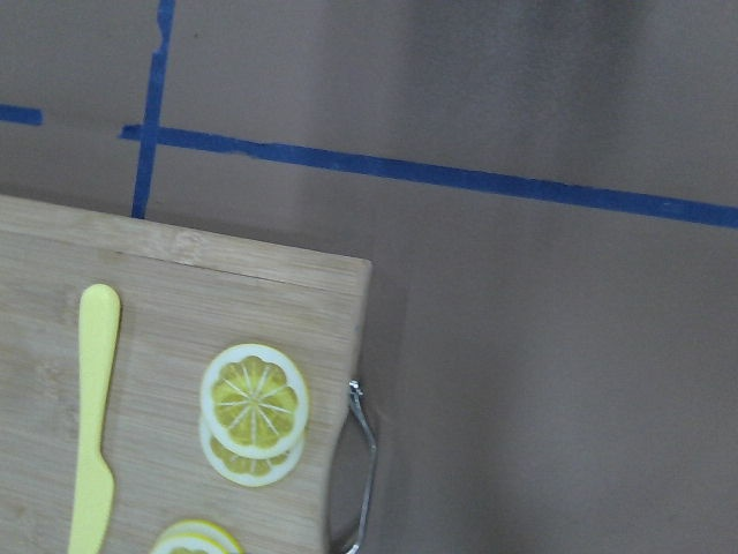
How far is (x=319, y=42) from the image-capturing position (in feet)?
0.931

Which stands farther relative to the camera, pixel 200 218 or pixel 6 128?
pixel 6 128

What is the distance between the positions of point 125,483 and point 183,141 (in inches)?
7.58

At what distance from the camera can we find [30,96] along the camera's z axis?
31.7 cm

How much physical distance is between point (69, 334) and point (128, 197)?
0.083 metres

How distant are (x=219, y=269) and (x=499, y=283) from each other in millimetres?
146

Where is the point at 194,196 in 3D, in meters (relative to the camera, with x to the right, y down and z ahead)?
(-0.099, -0.044, 0.300)

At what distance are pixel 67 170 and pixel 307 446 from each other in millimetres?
213

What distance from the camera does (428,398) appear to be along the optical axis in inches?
11.11

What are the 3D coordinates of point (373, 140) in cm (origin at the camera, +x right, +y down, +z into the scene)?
(0.1, -7.1, 28.1)

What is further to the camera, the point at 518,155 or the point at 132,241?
the point at 132,241

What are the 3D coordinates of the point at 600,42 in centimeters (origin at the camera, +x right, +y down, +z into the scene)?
(11.2, -11.3, 25.9)

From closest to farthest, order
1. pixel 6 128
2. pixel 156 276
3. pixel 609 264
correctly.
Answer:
pixel 609 264 < pixel 156 276 < pixel 6 128

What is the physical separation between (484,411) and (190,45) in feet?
0.839

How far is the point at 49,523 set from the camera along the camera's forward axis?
0.992ft

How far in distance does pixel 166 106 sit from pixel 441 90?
0.154m

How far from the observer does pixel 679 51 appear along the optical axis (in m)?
0.253

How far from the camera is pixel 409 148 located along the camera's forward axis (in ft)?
0.911

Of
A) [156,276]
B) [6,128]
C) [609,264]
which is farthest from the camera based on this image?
[6,128]

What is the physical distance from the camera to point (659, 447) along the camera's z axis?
10.35 inches

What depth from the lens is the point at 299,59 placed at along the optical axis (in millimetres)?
286

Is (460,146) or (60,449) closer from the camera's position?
(460,146)

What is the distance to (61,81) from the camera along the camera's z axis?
0.313 meters
